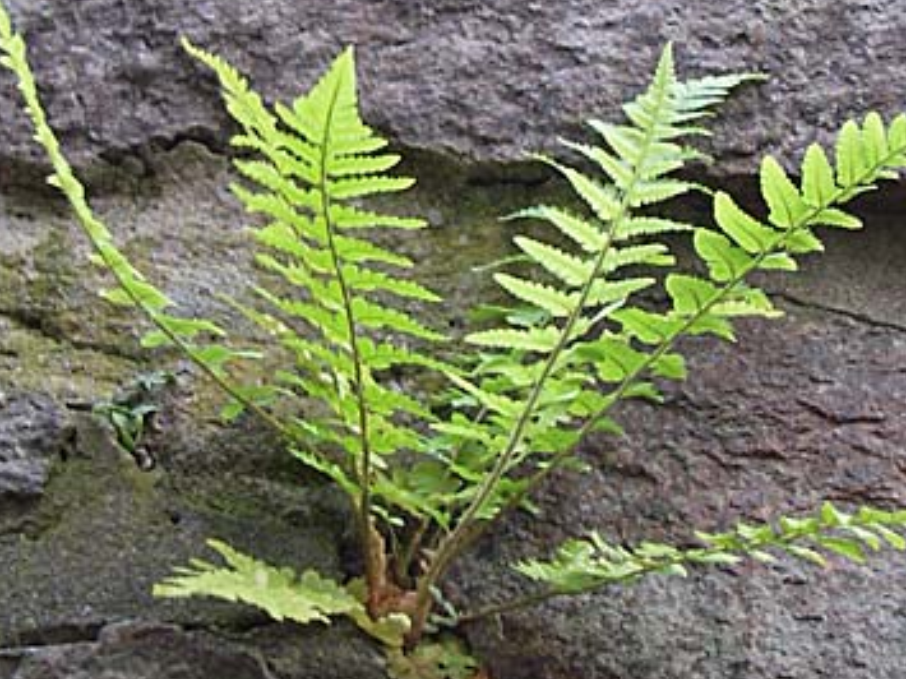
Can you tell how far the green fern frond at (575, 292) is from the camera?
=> ~29.4in
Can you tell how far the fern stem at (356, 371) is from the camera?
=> ~29.1in
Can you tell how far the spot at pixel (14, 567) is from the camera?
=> ~30.4in
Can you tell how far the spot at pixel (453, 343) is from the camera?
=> ~33.6in
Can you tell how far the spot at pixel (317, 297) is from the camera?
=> ~29.1in
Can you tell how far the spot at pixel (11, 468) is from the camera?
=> ~31.2in
